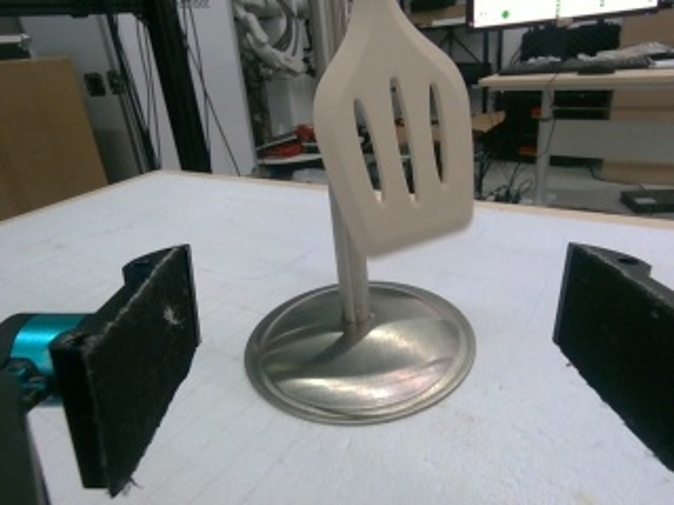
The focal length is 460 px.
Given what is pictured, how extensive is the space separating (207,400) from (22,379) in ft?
0.693

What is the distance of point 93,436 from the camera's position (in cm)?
6.4

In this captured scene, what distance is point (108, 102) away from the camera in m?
2.187

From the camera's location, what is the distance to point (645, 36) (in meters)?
1.987

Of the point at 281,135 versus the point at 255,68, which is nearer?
the point at 255,68

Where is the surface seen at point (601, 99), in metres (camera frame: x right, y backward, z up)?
(1.176, -2.045, 0.680)

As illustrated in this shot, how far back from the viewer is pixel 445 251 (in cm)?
40.5

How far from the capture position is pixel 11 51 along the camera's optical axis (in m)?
1.887

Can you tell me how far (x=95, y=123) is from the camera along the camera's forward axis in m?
2.288

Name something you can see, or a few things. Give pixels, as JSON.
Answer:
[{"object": "spatula blade", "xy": [392, 131]}]

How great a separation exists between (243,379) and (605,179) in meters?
2.508

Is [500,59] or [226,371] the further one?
[500,59]

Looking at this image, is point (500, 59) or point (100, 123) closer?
point (100, 123)

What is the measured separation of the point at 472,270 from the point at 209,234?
0.285m

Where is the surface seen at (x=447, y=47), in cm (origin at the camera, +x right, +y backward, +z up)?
(75.0, -311.2, 139.7)

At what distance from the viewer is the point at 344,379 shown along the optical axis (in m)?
0.257

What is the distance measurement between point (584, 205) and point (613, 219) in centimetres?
186.0

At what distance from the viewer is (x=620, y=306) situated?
8.2 cm
